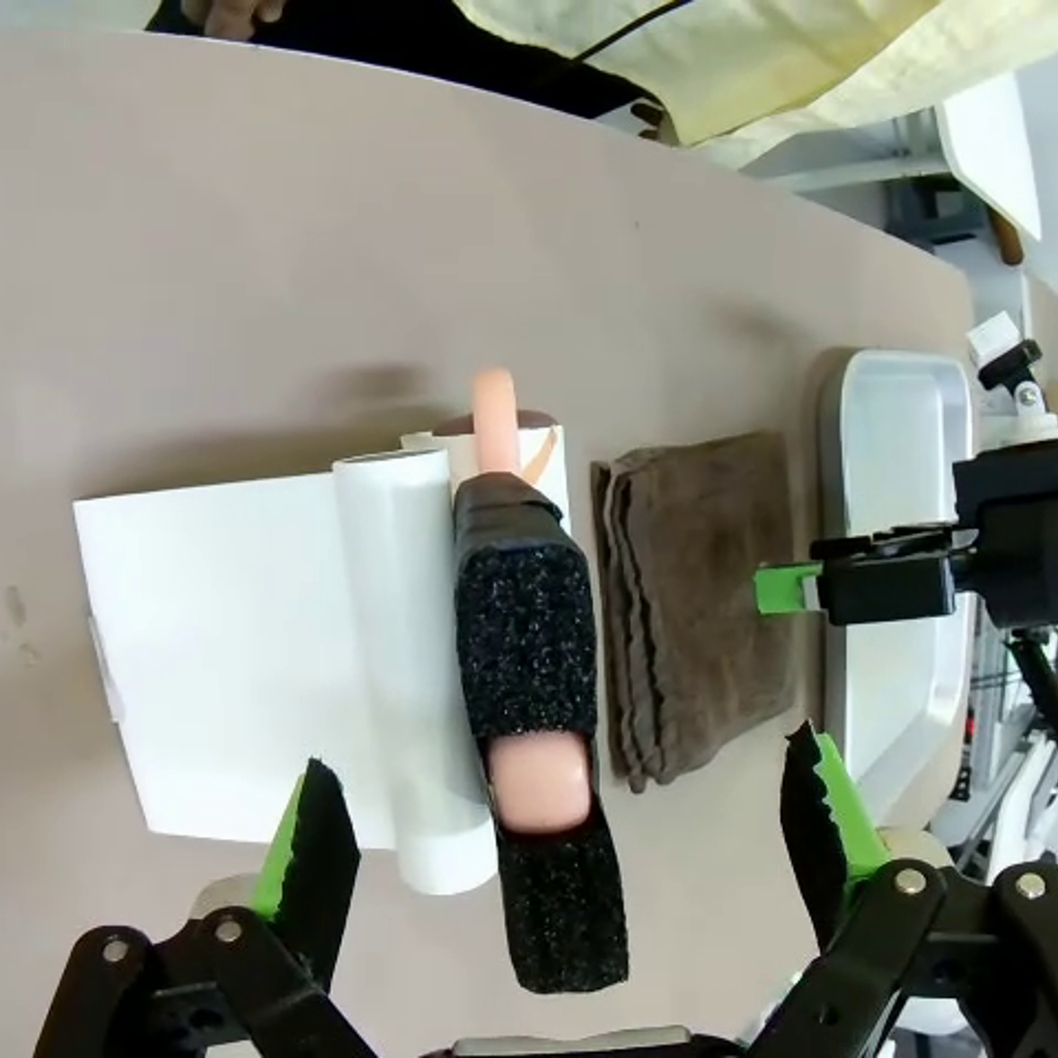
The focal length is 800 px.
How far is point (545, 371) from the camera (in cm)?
32.1
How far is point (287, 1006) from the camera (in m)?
0.082
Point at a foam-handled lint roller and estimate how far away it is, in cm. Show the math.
Pixel: (525, 633)
Edges: (463, 689), (596, 675)
Apparent size = √((596 - 463)² + (689 - 675)²) = 134 px
Actual size ≈ 2.0 cm
Depth = focal length × actual size / apparent size = 800 × 2.0 / 134 = 11.9 cm
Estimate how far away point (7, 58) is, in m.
0.159
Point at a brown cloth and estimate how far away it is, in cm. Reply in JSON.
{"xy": [688, 519], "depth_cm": 38.4}
